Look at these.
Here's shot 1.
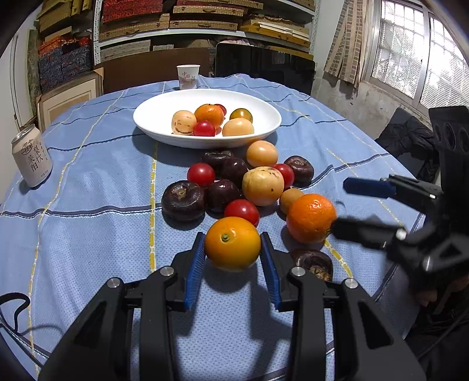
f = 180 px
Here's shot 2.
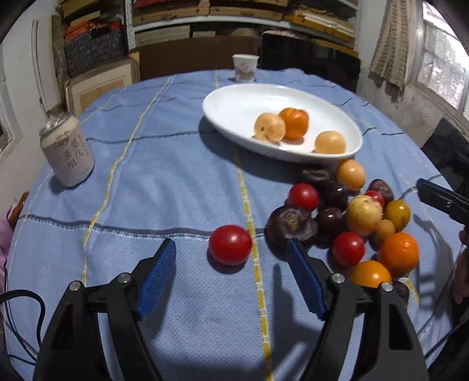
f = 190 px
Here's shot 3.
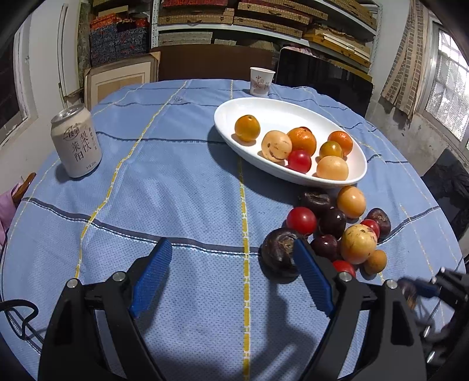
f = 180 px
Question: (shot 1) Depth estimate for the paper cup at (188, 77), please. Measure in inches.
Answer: 17.6

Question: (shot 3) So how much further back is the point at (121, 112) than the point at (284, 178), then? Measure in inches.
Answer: 4.9

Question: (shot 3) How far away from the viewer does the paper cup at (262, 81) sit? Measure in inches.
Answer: 16.9

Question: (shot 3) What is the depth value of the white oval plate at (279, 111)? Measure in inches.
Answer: 13.3

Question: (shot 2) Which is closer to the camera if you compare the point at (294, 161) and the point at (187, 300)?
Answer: point at (187, 300)

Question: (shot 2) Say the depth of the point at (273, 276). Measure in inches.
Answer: 5.0

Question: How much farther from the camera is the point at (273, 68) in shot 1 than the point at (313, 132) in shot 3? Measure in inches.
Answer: 36.1

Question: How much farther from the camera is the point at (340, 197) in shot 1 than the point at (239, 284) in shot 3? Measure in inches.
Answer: 3.0

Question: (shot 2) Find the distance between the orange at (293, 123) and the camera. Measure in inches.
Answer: 8.6

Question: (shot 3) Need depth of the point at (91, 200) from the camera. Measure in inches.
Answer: 6.3

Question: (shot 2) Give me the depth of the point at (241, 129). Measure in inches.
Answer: 10.1

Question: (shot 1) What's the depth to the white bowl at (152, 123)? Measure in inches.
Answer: 10.5

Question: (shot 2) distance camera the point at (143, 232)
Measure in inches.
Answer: 5.8

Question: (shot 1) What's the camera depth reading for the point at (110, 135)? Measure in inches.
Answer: 10.4

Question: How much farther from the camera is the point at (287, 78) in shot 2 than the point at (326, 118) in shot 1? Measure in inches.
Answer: 4.9

